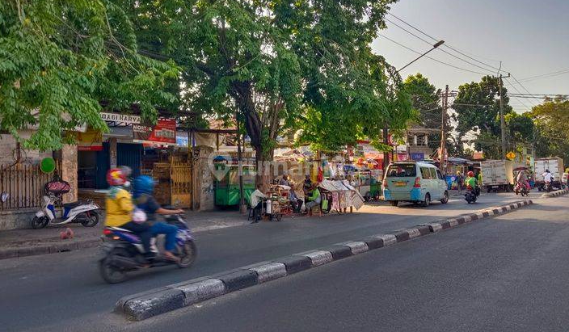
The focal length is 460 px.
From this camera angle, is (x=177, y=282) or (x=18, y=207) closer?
(x=177, y=282)

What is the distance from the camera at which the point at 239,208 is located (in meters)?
17.6

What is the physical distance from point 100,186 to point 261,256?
11861 mm

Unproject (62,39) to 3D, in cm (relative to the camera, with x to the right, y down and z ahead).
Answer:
(-443, -253, 920)

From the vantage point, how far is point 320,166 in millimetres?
22516

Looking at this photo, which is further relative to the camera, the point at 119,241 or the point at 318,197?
the point at 318,197

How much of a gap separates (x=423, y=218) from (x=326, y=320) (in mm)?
11144

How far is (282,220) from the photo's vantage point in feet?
51.6

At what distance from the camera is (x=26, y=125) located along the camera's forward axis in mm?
9234

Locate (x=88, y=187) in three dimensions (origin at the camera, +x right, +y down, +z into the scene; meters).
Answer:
(-7.72, 0.83, 18.17)

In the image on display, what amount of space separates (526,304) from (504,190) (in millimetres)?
34627

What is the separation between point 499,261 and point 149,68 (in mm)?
7714

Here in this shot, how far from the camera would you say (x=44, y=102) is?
23.9 feet

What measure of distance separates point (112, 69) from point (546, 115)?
51.4 metres

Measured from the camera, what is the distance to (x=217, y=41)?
43.9 feet

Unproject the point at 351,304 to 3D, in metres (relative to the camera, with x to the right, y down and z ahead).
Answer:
(0.78, 1.62, 5.38)

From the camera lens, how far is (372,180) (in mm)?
24844

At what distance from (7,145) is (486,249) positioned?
12983 millimetres

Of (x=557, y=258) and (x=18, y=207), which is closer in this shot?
(x=557, y=258)

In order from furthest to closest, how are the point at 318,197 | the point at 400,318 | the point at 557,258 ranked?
the point at 318,197 → the point at 557,258 → the point at 400,318

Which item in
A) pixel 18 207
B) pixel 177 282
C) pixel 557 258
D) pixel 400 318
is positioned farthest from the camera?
pixel 18 207

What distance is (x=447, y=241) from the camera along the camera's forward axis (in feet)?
33.7

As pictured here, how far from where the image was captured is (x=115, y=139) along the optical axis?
17.1m
